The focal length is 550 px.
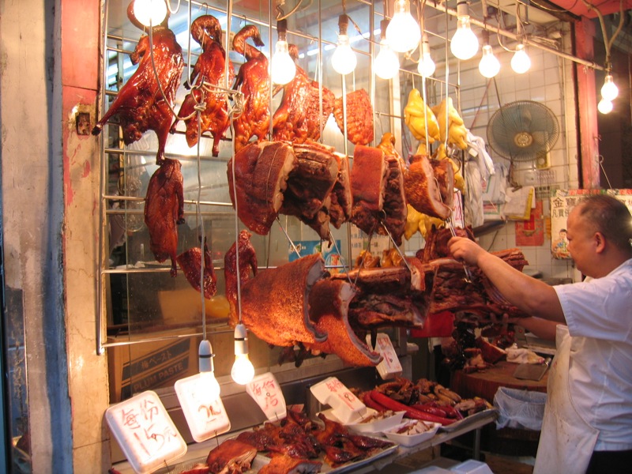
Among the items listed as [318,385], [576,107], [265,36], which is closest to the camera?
[318,385]

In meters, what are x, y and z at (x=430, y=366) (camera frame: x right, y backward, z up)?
(1.29, -6.23, -1.45)

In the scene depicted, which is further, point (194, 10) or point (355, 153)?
point (194, 10)

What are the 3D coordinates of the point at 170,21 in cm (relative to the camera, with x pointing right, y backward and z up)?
(-133, -507, 197)

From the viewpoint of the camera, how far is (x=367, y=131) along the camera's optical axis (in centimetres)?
382

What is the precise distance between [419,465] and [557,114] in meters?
5.80

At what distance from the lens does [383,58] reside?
3.73 m

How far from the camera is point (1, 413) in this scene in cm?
285

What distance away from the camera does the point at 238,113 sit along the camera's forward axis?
10.0 feet

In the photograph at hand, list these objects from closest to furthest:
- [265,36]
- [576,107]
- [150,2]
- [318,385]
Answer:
[150,2]
[318,385]
[265,36]
[576,107]

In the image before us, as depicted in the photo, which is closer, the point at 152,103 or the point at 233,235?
the point at 152,103

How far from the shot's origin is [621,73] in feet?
28.7

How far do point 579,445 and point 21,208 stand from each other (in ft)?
11.3

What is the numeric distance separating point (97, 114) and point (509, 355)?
189 inches

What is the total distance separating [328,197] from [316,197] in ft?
0.23

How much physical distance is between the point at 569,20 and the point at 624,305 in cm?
601

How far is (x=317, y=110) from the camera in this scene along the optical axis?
3.57m

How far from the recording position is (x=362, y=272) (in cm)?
307

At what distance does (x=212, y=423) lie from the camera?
301 centimetres

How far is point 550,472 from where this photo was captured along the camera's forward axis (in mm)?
3533

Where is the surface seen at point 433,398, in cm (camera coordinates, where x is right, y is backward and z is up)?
(92, -435, -127)

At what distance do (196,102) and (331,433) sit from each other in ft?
7.09

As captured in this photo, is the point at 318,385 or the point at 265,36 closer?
the point at 318,385
